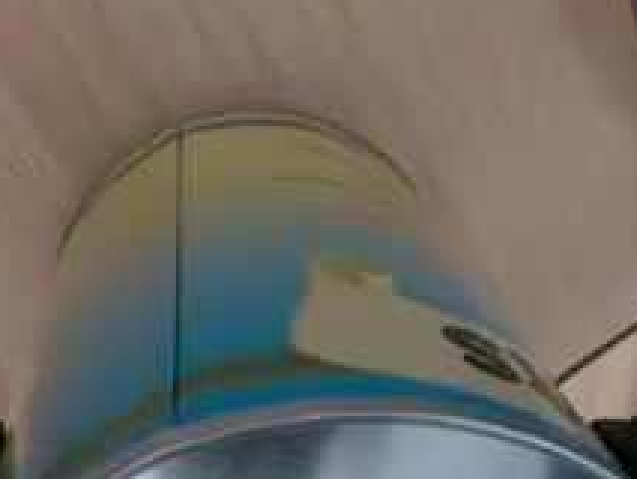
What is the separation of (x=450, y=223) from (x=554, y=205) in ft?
0.067

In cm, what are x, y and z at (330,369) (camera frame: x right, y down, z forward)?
(0.1, 1.0, 7.4)

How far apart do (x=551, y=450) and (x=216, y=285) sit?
0.035 meters

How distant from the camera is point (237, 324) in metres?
0.083

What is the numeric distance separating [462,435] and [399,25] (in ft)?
0.359

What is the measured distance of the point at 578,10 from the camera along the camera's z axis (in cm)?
17.7

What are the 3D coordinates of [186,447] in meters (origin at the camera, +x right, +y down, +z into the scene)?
(-0.009, 0.015, 0.067)

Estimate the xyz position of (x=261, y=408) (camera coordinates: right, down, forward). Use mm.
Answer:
(-4, 12, 69)

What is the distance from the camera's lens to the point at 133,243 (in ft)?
0.373

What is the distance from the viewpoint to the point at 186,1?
0.522 feet

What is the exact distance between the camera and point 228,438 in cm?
6.8

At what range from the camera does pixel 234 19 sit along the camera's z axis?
16.2cm

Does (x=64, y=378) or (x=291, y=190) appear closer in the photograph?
(x=64, y=378)

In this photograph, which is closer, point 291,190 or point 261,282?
point 261,282

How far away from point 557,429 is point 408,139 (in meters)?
0.104

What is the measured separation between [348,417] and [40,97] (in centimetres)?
10.6

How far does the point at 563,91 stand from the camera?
180 millimetres

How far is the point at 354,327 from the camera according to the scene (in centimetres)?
8.2

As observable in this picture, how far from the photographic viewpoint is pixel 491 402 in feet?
0.243
